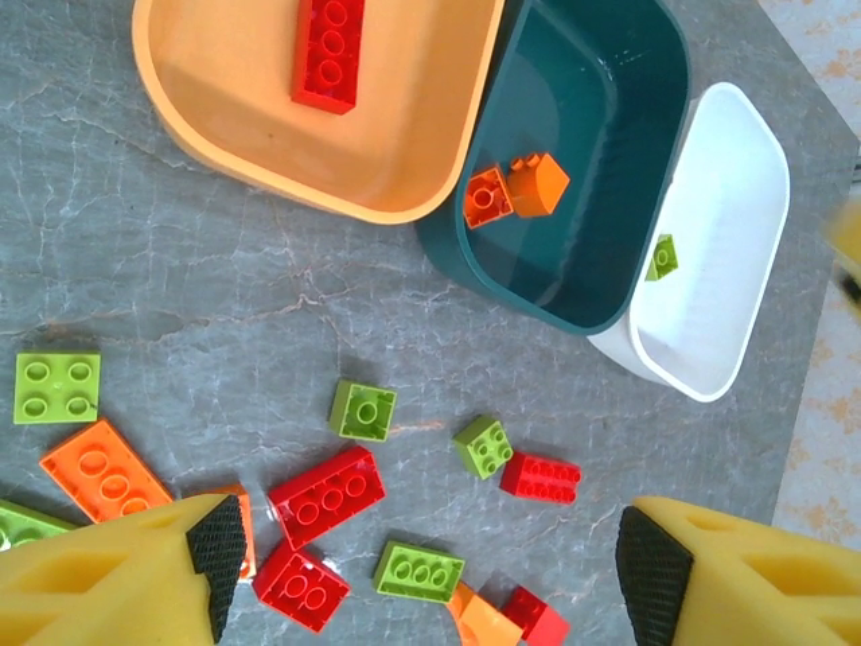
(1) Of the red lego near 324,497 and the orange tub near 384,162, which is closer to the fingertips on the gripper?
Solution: the red lego
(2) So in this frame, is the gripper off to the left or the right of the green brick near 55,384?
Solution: right
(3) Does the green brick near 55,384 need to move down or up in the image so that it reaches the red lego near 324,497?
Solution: down
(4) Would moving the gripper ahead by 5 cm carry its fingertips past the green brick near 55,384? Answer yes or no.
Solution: no
